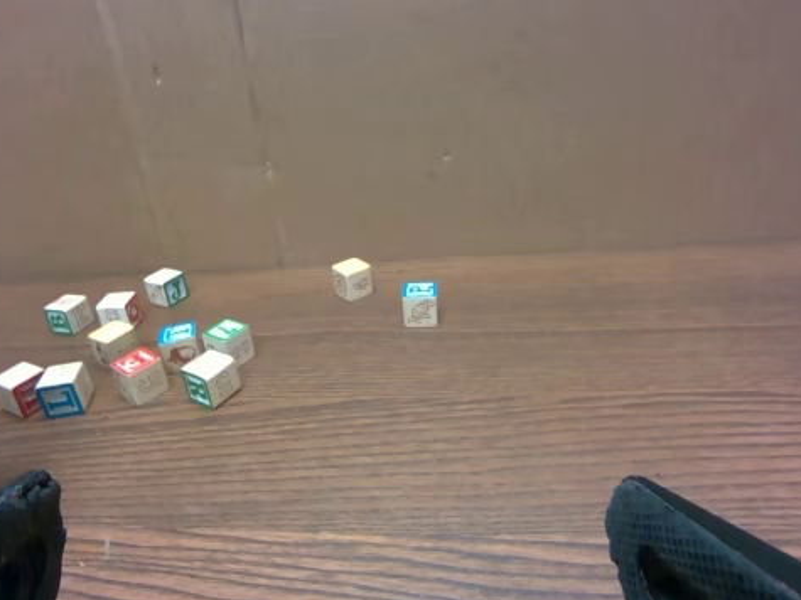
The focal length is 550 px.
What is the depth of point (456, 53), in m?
0.52
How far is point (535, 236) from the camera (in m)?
0.59
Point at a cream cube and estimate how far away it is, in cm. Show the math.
Position in the image: (211, 378)
Endpoints: (187, 394), (236, 364)
Apparent size = sqrt((236 - 187)^2 + (394 - 364)^2) = 57 px
Real size ≈ 4.4 cm
Depth = focal length * real size / apparent size = 550 * 4.4 / 57 = 42.5 cm
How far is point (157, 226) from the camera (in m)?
0.65
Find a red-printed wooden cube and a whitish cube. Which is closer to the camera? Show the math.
Red-printed wooden cube: at (140, 371), depth ≈ 42.6 cm
Whitish cube: at (69, 314), depth ≈ 54.4 cm
Depths: 42.6 < 54.4
Closer: red-printed wooden cube
